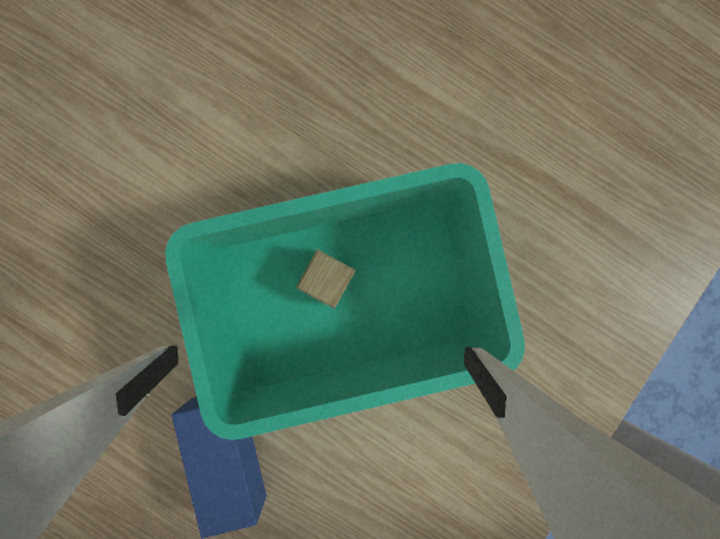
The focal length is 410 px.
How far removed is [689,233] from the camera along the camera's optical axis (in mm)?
288

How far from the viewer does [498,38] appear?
28.5cm

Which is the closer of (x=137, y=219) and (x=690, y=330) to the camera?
(x=137, y=219)

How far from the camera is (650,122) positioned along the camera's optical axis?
288 millimetres

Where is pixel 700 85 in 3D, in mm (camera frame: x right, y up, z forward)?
(233, 126, 289)

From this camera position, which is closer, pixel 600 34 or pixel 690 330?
pixel 600 34

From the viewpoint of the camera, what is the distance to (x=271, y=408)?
0.220 m

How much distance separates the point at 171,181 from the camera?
27.7 cm

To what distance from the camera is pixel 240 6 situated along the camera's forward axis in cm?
27.9

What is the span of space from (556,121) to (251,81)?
210 millimetres

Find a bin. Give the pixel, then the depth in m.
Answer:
[381,320], 0.278 m

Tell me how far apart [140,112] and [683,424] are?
1454 mm

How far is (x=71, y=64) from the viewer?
275 mm

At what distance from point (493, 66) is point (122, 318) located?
11.97 inches

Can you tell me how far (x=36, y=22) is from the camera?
274 mm

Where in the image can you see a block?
(325,278)

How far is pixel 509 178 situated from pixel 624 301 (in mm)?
115

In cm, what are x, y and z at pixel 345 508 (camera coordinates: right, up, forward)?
(-1.0, -16.2, 27.9)
